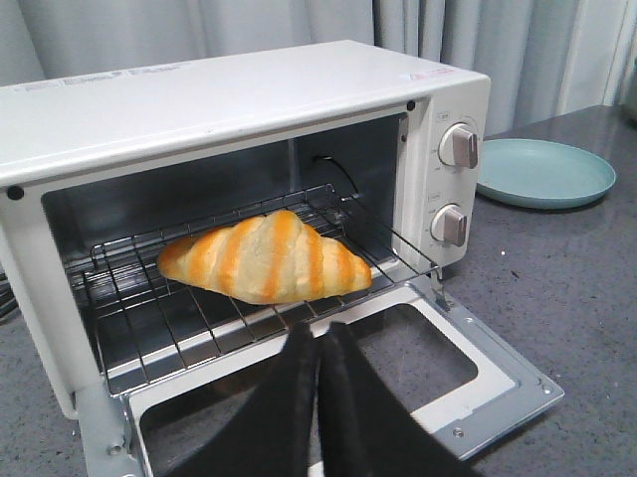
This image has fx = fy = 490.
Going straight from the pale teal plate @ x=525, y=173 to the bread @ x=264, y=260 covers 48 cm.
Checking the pale teal plate against the bread, the one with less depth is the bread.
Lengthwise, the bread comes in at around 14 cm.
